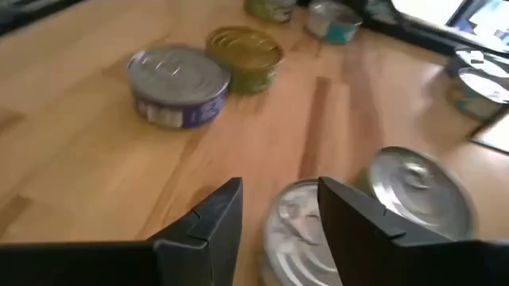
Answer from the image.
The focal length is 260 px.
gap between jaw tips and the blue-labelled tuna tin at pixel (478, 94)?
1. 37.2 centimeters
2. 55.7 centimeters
1.

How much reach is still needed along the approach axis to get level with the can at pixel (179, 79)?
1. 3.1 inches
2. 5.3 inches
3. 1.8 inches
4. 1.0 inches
2.

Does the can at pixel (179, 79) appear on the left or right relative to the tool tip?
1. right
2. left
2.

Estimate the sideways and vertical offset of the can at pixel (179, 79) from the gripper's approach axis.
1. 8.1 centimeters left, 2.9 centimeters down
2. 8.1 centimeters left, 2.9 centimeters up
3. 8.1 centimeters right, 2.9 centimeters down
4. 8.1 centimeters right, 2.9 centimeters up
2.

